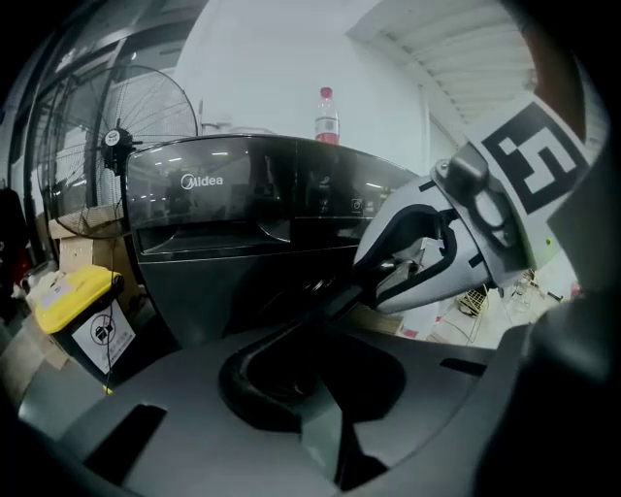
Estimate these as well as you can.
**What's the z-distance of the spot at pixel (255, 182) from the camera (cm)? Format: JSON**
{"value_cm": 14.3}

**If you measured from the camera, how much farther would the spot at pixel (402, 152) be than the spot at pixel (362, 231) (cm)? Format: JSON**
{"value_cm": 91.1}

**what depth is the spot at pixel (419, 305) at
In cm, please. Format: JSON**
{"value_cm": 9.2}

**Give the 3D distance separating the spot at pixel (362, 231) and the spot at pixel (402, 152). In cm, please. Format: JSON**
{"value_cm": 152.0}

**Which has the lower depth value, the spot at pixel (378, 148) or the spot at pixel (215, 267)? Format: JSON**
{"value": "spot at pixel (215, 267)"}

